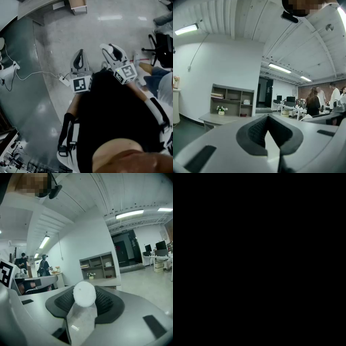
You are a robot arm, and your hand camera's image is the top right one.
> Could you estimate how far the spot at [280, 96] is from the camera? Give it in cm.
Around 324.4 centimeters
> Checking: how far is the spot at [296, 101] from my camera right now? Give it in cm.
Around 209.8 centimeters
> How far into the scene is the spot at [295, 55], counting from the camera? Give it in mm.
Around 1669 millimeters
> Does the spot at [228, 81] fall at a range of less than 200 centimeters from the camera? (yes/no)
Yes
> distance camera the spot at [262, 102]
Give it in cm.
Around 451.4 centimeters
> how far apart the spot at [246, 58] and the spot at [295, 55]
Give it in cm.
Around 176.9 centimeters
